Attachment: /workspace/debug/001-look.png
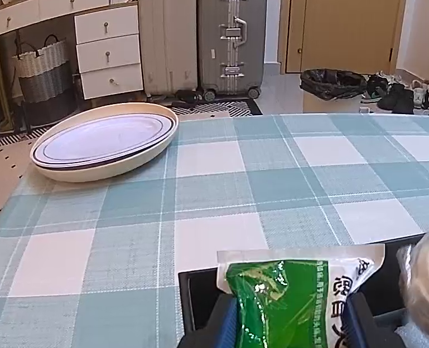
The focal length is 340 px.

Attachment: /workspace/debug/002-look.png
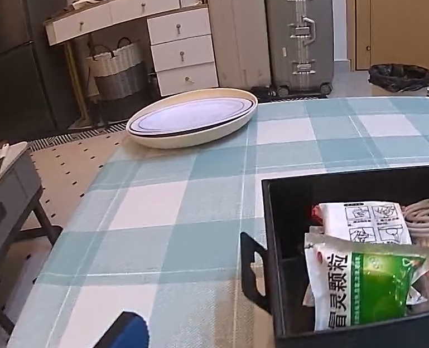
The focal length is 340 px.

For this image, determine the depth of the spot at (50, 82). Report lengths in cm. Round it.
198 cm

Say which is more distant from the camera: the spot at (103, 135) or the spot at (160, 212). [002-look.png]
The spot at (103, 135)

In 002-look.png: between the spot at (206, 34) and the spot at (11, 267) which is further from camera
The spot at (206, 34)

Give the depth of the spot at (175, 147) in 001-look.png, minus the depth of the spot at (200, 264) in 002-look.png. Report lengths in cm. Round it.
16 cm

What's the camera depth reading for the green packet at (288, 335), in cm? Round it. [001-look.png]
10 cm

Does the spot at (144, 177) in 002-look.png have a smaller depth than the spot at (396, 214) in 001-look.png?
No

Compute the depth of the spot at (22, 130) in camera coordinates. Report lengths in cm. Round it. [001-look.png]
182 cm

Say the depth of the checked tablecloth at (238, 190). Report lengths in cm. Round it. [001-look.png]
34 cm

